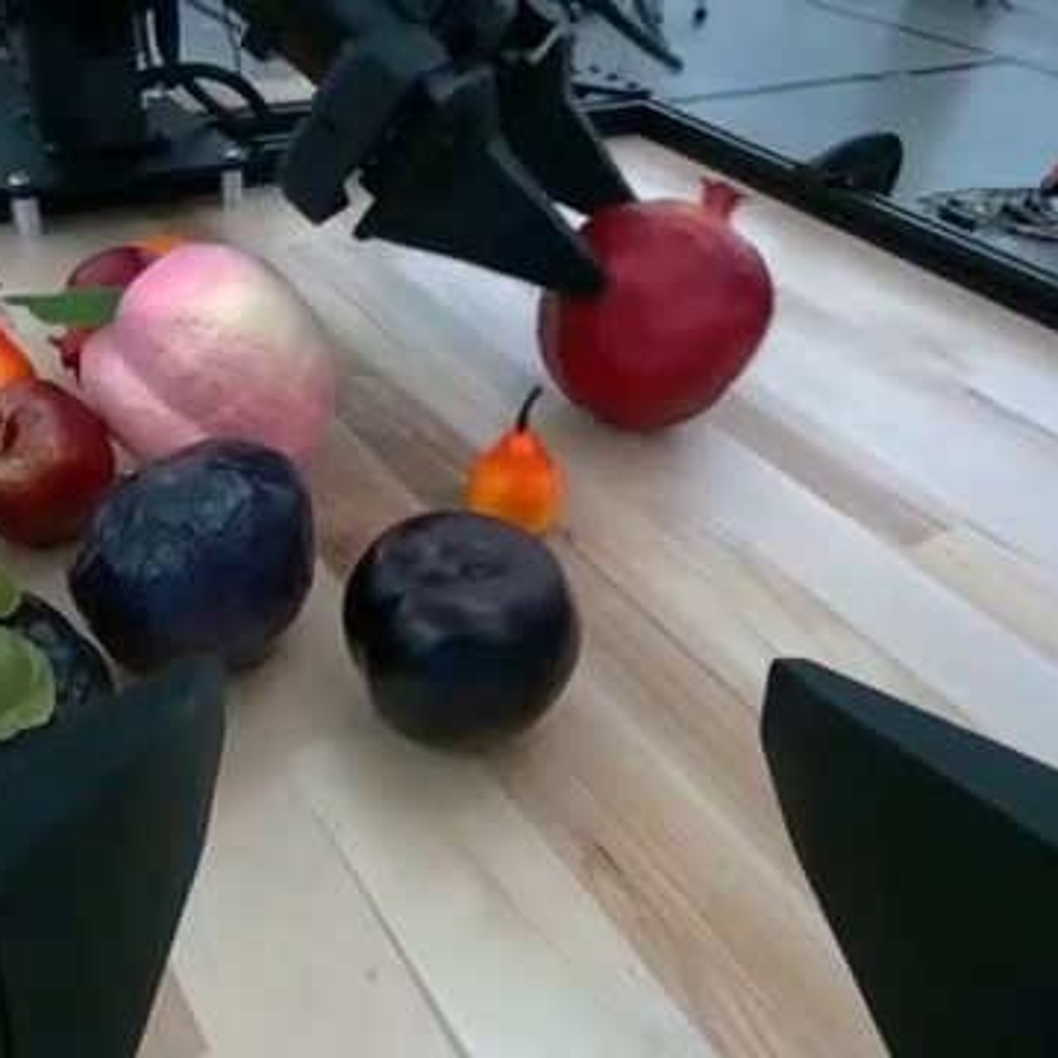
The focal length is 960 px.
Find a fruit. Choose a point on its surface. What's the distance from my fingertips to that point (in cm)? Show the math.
Where the fingertips would meet: pixel (501, 699), depth ~ 10.9 cm
Fruit: pixel (650, 348), depth ~ 31.8 cm
Forward = object depth - fingertip depth = 31.8 - 10.9 = 20.9 cm
Right of the fingertips ~ 7.0 cm
Down from the fingertips ~ -8.1 cm
Total distance = sqrt(forward**2 + right**2 + down**2) = sqrt(20.9**2 + 7.0**2 + (-8.1)**2) = 23.5 cm
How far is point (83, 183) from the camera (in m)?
0.45
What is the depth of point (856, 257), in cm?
52.1
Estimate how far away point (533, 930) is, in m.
0.21
